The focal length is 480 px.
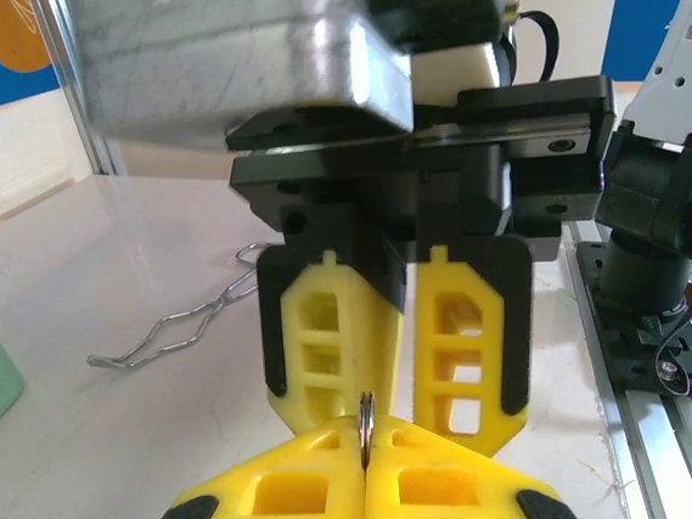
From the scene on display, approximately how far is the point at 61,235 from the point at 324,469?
633 millimetres

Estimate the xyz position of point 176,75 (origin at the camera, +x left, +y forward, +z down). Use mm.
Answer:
(22, 64, -24)

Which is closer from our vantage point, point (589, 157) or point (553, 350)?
point (589, 157)

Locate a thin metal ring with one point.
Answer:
[365, 428]

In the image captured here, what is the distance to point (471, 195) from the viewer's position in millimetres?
108

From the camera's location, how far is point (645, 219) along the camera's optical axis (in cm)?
32.1

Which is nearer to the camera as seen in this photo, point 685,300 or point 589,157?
point 589,157

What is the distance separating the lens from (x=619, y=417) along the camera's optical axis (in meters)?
0.31

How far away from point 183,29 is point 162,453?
30.8cm

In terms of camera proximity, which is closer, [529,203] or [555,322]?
[529,203]

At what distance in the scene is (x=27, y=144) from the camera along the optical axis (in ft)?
2.35

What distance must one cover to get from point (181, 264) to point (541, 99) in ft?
1.52

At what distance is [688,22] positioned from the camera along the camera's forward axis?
0.29 metres

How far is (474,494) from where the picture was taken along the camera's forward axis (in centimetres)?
6.7

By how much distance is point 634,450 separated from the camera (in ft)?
0.94

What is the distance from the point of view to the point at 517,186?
12.8cm

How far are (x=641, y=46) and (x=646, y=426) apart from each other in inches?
18.92

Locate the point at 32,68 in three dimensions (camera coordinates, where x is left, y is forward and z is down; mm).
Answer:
(464, 718, -283)
